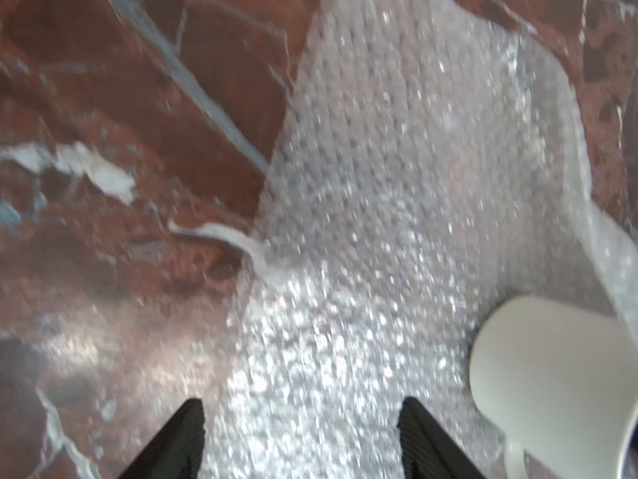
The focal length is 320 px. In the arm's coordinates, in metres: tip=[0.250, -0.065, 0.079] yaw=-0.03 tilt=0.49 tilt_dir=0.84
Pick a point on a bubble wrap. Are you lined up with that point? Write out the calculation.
Bubble wrap: pixel (426, 210)
Spot straight below the gripper: (255, 326)
Error right in the picture: about 0.101 m
Error up in the picture: about 0.053 m
Picture right, in the arm's axes = (cos(yaw), sin(yaw)) = (cos(-0.03), sin(-0.03)) = (1.000, -0.030)
Picture up, in the arm's axes = (-sin(yaw), cos(yaw)) = (0.030, 1.000)
Move = error right * picture right + error up * picture up = 0.101 * (1.000, -0.030) + 0.053 * (0.030, 1.000) = (0.103, 0.050) m
New position = tip + move = (0.250, -0.065) + (0.103, 0.050) = (0.353, -0.015) m
Distance to move = sqrt(0.103^2 + 0.050^2) = 0.114 m
Lined up (within 0.02 m)? 0.114 >= 0.02, so no
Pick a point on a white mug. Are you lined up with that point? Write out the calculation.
White mug: pixel (559, 380)
Spot straight below the gripper: (255, 326)
Error right in the picture: about 0.147 m
Error up in the picture: about -0.028 m
Picture right, in the arm's axes = (cos(yaw), sin(yaw)) = (cos(-0.03), sin(-0.03)) = (1.000, -0.030)
Picture up, in the arm's axes = (-sin(yaw), cos(yaw)) = (0.030, 1.000)
Move = error right * picture right + error up * picture up = 0.147 * (1.000, -0.030) + (-0.028) * (0.030, 1.000) = (0.146, -0.032) m
New position = tip + move = (0.250, -0.065) + (0.146, -0.032) = (0.396, -0.097) m
Distance to move = sqrt(0.146^2 + (-0.032)^2) = 0.149 m
Lined up (within 0.02 m)? 0.149 >= 0.02, so no
